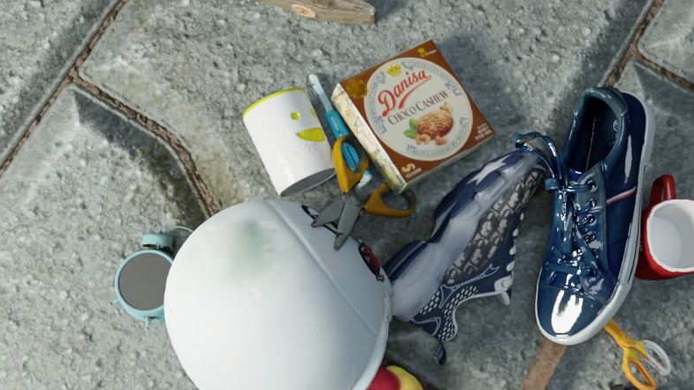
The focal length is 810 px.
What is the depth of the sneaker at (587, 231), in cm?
88.5
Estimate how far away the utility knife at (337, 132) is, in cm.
99.6
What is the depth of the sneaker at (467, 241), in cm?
94.1
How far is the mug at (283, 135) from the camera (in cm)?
95.8
